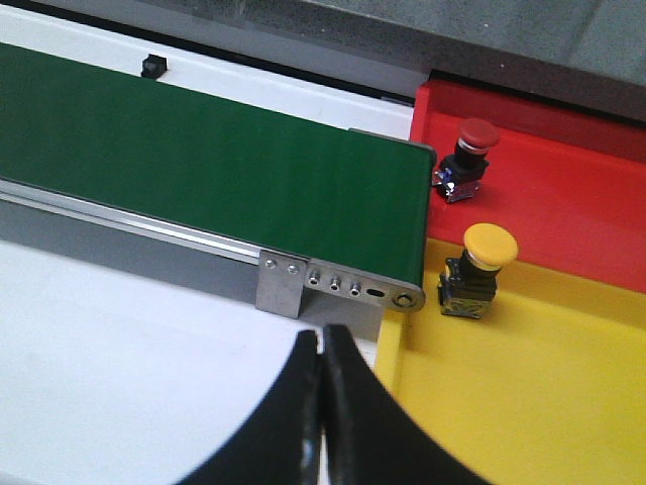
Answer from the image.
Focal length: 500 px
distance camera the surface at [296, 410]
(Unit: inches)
roughly 3.1 in

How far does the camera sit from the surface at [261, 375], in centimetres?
roughly 34.4 cm

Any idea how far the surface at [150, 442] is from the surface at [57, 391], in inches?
roughly 2.8 in

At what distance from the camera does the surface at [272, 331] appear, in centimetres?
roughly 36.7 cm

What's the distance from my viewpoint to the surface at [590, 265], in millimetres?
roughly 452 mm

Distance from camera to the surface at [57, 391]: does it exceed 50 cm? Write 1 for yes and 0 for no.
0

